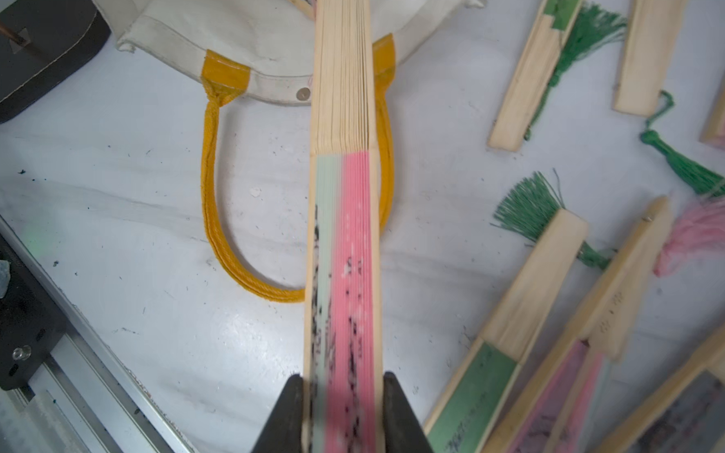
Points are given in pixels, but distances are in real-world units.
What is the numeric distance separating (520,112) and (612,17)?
0.384 ft

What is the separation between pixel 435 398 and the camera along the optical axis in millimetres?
194

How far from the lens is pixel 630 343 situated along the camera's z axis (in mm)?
191

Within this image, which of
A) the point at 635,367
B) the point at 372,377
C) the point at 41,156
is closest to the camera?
the point at 372,377

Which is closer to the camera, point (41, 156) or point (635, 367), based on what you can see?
point (635, 367)

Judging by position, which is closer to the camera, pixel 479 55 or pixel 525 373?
pixel 525 373

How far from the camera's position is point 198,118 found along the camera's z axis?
0.271m

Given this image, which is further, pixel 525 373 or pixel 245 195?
pixel 245 195

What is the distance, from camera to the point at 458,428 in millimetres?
184

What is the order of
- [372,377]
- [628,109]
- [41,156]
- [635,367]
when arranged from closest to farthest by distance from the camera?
[372,377], [635,367], [628,109], [41,156]

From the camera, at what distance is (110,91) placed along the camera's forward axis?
11.52 inches

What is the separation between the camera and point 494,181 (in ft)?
0.741

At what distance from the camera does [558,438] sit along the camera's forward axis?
17.5 centimetres

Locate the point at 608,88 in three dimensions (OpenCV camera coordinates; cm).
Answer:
(19.5, -10.2, 23.5)

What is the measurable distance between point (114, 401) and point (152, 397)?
3.5 centimetres

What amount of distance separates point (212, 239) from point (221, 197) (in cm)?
4.0

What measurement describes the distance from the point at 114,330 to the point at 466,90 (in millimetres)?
367

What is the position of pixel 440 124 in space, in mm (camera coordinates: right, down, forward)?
(66, -81, 242)

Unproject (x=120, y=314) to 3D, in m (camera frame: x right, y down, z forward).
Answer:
(-0.217, 0.074, 0.230)

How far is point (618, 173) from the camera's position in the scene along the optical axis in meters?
0.218

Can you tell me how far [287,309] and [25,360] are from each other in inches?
9.49

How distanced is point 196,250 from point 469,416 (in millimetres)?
246

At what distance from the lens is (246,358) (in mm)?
211
